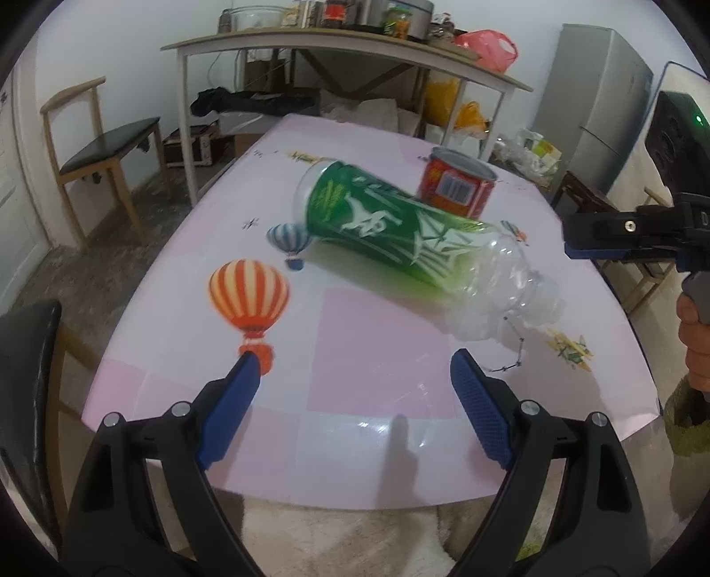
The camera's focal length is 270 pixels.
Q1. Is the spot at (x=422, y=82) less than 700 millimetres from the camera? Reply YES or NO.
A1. NO

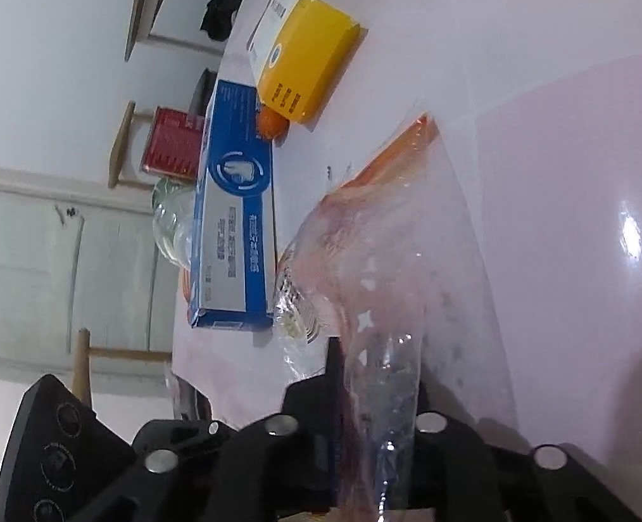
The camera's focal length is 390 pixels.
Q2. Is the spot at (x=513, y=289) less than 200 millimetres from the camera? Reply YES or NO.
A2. YES

